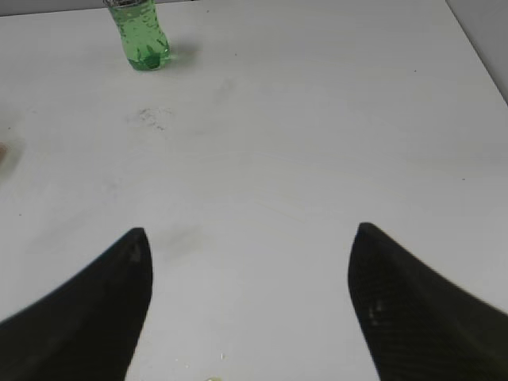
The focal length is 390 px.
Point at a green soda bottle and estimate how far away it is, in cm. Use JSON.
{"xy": [140, 36], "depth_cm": 50.0}
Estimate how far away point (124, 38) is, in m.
0.50
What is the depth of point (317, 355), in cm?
31.5
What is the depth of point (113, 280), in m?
0.09
